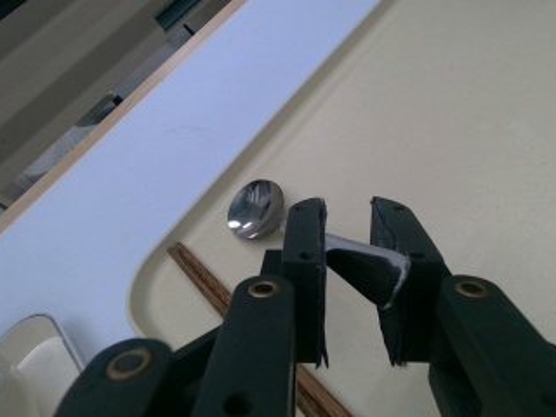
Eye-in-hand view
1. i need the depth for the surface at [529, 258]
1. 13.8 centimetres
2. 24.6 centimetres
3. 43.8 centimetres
1
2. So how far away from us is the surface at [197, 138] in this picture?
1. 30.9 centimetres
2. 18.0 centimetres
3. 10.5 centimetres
1
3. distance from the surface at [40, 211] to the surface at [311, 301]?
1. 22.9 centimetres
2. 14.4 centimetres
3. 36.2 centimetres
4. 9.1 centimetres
3
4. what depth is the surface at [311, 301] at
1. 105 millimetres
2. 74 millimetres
2
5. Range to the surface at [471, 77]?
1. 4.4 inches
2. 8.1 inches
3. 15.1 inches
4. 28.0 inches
2
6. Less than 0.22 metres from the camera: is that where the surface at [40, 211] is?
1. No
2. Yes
1
